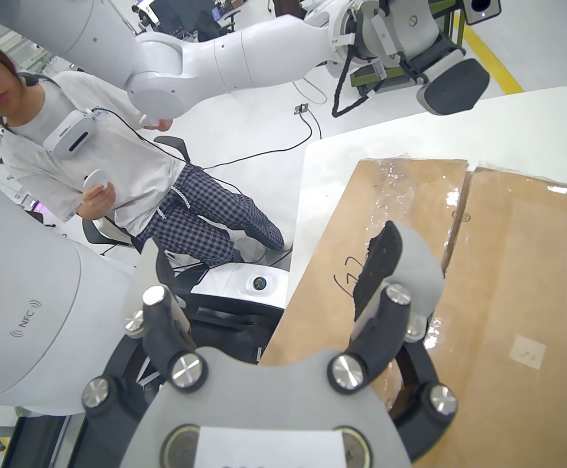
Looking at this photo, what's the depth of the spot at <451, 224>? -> 189 mm
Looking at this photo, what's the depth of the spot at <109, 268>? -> 309 mm
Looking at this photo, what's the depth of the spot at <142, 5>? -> 3486 mm
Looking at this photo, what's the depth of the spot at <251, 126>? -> 1904 mm
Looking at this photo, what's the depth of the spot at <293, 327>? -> 211 mm
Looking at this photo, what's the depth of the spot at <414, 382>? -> 64 mm
